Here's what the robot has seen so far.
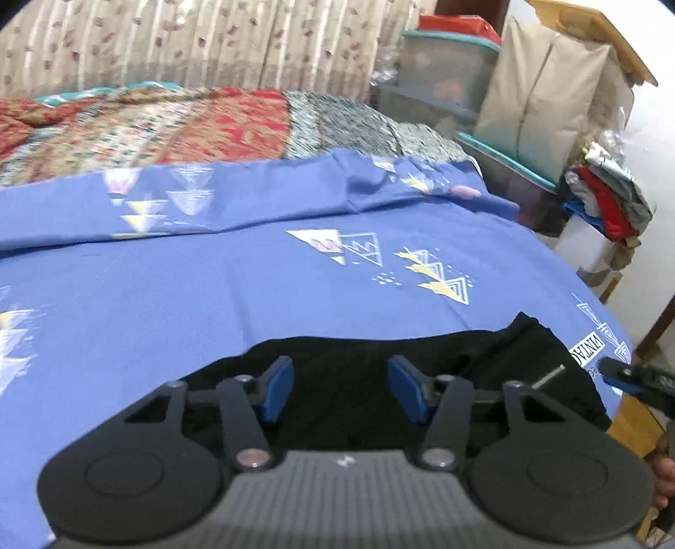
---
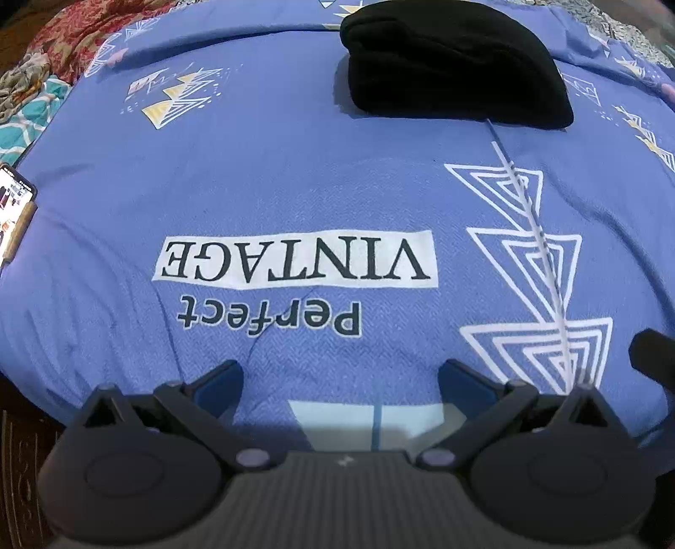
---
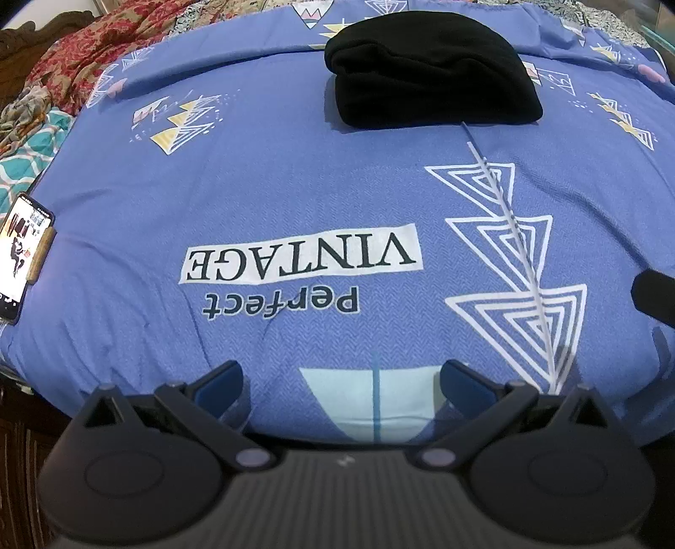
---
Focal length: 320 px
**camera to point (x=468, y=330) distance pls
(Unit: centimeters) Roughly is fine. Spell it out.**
eighteen centimetres

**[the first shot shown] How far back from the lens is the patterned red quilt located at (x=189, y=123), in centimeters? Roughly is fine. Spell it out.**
fifty-four centimetres

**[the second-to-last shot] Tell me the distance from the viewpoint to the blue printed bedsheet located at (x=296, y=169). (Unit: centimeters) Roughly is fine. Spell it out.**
twenty-two centimetres

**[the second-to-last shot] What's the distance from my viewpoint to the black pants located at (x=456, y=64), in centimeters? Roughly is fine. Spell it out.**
nineteen centimetres

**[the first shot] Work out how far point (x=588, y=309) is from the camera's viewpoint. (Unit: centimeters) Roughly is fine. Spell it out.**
forty-eight centimetres

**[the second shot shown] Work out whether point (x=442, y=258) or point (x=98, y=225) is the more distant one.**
point (x=98, y=225)

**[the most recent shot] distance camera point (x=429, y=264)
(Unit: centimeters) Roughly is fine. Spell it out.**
twenty centimetres

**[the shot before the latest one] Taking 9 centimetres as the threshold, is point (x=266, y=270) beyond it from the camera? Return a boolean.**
true

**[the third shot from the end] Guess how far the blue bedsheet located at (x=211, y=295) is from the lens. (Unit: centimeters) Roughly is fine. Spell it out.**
thirty-five centimetres

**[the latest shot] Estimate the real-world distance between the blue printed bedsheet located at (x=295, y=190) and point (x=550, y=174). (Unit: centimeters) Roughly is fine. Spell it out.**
twenty-three centimetres

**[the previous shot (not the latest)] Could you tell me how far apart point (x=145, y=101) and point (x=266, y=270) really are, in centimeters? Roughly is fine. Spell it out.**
thirty-six centimetres

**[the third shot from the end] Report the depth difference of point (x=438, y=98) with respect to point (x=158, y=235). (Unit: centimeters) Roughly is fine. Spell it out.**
fifty-one centimetres

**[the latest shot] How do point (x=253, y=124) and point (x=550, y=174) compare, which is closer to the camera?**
point (x=550, y=174)

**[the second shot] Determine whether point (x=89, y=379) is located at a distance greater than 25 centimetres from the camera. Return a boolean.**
false

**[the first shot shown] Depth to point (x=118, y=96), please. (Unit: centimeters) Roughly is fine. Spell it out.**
sixty-three centimetres

